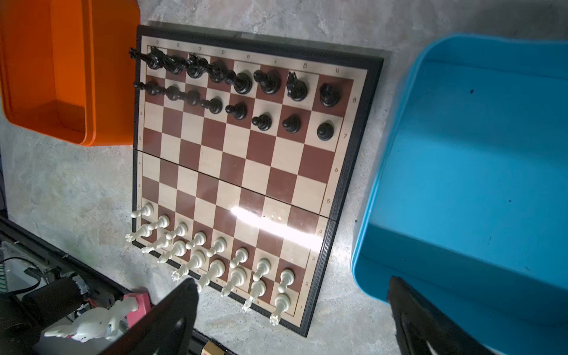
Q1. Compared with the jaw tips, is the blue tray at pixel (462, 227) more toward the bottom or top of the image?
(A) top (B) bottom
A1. (A) top

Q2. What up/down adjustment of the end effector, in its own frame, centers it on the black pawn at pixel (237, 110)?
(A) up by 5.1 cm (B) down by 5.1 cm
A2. (A) up by 5.1 cm

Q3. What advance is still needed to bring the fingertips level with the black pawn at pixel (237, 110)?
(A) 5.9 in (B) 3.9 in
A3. (A) 5.9 in

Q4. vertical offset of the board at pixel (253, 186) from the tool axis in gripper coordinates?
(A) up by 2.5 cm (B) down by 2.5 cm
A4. (B) down by 2.5 cm

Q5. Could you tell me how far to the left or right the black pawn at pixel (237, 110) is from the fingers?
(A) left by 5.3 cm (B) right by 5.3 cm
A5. (A) left by 5.3 cm

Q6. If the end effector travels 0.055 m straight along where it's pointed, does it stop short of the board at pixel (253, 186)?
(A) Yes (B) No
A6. (A) Yes

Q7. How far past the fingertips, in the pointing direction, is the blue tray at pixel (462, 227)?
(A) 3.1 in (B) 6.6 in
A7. (A) 3.1 in

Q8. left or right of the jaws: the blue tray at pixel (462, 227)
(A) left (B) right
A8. (B) right

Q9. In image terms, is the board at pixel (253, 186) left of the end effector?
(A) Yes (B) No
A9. (A) Yes

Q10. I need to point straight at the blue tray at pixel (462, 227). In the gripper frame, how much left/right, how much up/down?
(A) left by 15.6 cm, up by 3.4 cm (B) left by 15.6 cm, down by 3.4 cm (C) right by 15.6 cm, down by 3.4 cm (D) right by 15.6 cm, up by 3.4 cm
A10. (C) right by 15.6 cm, down by 3.4 cm

